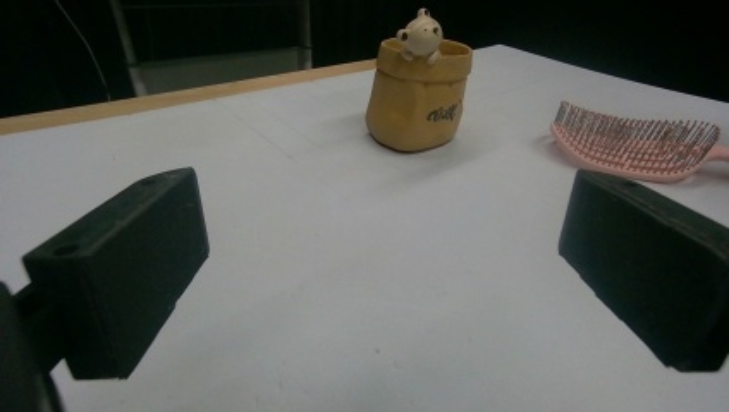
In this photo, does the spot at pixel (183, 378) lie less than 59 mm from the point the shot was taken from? no
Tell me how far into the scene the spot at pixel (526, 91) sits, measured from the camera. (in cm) 47.4 cm
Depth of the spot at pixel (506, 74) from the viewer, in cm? 53.0 cm
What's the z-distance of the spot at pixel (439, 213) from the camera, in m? 0.248 m
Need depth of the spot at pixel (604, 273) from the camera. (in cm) 7.8 cm
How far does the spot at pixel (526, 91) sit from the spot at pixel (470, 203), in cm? 29.0 cm
